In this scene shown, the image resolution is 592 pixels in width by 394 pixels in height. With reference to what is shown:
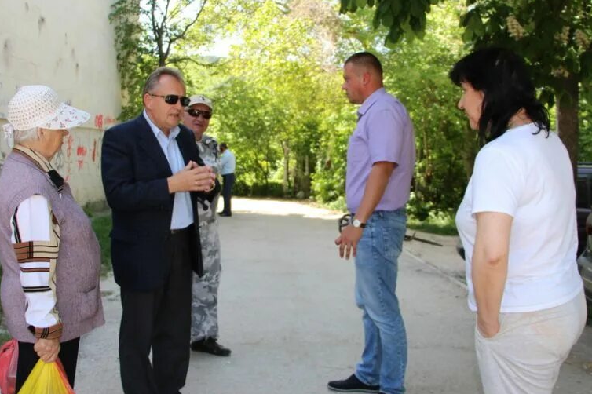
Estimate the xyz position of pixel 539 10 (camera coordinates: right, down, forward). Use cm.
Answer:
(212, -163, 615)

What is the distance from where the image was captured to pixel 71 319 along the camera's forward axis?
3048mm

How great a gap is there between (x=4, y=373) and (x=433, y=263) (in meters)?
8.57

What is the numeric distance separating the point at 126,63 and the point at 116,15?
1293 millimetres

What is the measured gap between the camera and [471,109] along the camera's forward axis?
284 cm

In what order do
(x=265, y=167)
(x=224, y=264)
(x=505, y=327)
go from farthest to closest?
(x=265, y=167) → (x=224, y=264) → (x=505, y=327)

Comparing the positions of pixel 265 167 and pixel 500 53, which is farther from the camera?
pixel 265 167

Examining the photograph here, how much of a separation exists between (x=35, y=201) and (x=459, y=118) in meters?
16.0

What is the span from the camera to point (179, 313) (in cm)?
418

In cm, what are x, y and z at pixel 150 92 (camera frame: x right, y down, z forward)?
(-84, -60, 398)

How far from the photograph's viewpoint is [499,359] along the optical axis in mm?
2610

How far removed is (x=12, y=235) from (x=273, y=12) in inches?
784

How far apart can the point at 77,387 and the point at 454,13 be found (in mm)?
13420

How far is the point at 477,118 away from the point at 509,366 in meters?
0.96

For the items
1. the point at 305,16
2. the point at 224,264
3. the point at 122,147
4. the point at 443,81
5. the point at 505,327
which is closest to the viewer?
the point at 505,327

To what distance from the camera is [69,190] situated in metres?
3.24

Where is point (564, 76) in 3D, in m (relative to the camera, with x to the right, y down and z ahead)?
(2.41, -1.08, 6.33)

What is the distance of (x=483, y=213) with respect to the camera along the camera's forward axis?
2.48 m

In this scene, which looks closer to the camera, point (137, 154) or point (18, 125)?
point (18, 125)

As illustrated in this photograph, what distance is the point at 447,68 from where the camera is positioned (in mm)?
16327

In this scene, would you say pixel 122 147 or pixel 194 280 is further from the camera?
pixel 194 280

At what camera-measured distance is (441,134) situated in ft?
61.7

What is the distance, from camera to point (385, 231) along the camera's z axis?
431 cm
